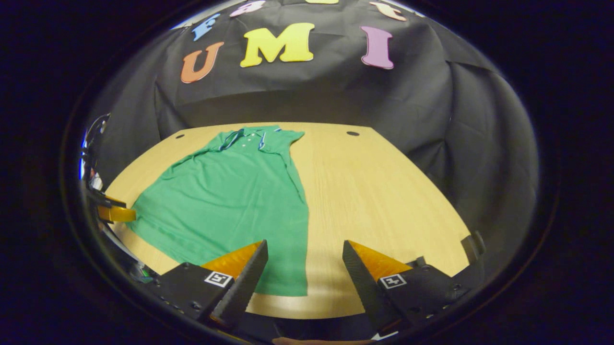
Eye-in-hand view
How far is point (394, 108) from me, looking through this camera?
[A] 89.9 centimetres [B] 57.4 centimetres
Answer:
B
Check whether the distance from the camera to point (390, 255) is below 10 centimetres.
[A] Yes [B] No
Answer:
B
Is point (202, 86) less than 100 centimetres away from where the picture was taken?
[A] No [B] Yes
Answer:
B
